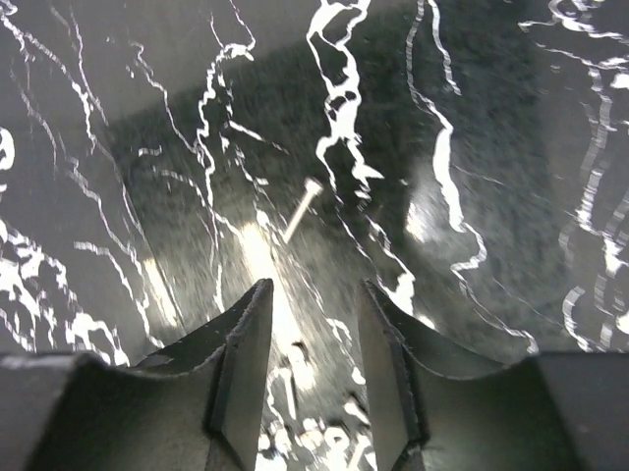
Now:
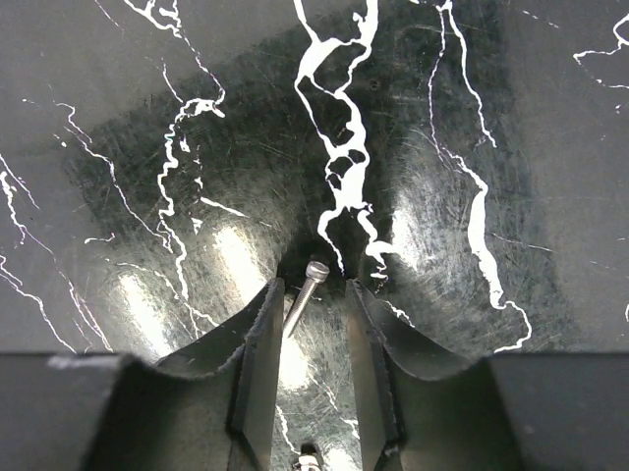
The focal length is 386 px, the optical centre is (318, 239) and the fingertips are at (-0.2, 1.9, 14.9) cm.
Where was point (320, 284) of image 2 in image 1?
[316, 198]
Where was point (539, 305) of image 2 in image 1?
[491, 230]
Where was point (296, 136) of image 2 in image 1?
[305, 78]
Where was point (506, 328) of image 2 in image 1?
[464, 248]
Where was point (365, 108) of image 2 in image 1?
[359, 58]
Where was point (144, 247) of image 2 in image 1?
[183, 161]
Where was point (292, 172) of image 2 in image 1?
[300, 106]
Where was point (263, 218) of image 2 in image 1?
[276, 141]
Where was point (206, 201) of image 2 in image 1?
[234, 126]
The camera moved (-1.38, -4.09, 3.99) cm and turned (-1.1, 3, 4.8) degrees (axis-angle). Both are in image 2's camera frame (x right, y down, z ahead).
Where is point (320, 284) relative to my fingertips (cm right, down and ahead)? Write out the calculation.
Match in image 1: (316, 198)
Lens distortion: small
With the camera's turn undone = (316, 198) rotated by (1.1, -3, -4.8) degrees = (292, 192)
Parallax in y = 192 − 284 = -92 px
Pixels from centre = 192 − 239 = -47 px
Depth = (focal length × move down − pixels from centre × move ahead) / parallax = (386 × (-4.09) − (-47) × 3.99) / (-92) = (-1578.74 − (-187.53)) / (-92) = -1391.21 / (-92) = 15.1 cm
Right of the camera = (x − centre x) × depth / focal length = (320 − 318) × 15.1 / 386 = 0.1 cm
Down from the camera = (y − centre y) × depth / focal length = (284 − 239) × 15.1 / 386 = 1.8 cm
From the fingertips = (right, down, depth) − fingertips = (0.1, 1.8, 15.1) − (-0.2, 1.9, 14.9) = (0.3, -0.1, 0.2) cm
Would the fingertips close on that exact spot? yes
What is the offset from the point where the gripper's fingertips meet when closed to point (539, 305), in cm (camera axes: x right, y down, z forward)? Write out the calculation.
Match in image 1: (491, 230)
Lens distortion: small
With the camera's turn undone = (491, 230) rotated by (1.1, -3, -4.8) degrees = (466, 210)
Parallax in y = 210 − 305 = -95 px
Pixels from centre = 210 − 239 = -29 px
Depth = (focal length × move down − pixels from centre × move ahead) / parallax = (386 × (-4.09) − (-29) × 3.99) / (-95) = (-1578.74 − (-115.71)) / (-95) = -1463.03 / (-95) = 15.4 cm
Right of the camera = (x − centre x) × depth / focal length = (539 − 318) × 15.4 / 386 = 8.8 cm
Down from the camera = (y − centre y) × depth / focal length = (305 − 239) × 15.4 / 386 = 2.6 cm
From the fingertips = (right, down, depth) − fingertips = (8.8, 2.6, 15.4) − (-0.2, 1.9, 14.9) = (9.0, 0.7, 0.5) cm
Would the fingertips close on that exact spot? no
